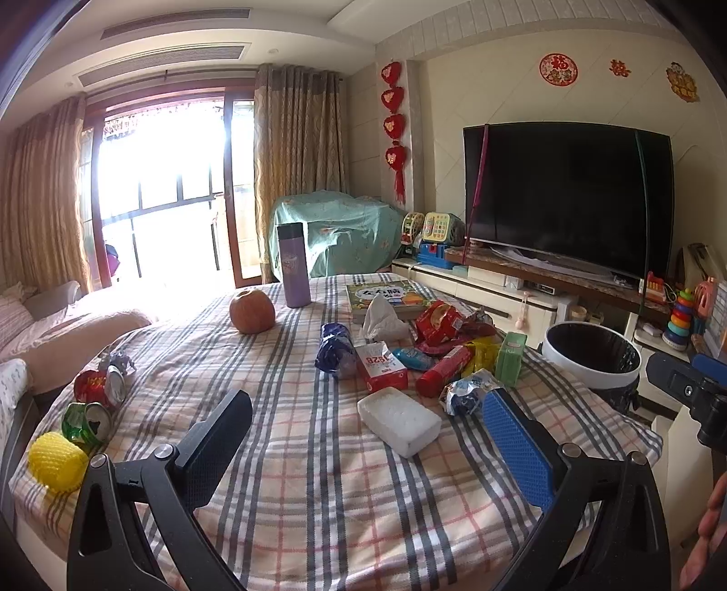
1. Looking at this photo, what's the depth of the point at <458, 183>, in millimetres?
1755 mm
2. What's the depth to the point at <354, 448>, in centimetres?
26.3 cm
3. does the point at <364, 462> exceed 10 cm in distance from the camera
yes
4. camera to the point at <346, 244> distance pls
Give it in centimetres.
183.8 cm
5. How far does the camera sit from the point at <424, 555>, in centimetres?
14.8 cm
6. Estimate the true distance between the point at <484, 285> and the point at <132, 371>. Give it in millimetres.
1490 mm
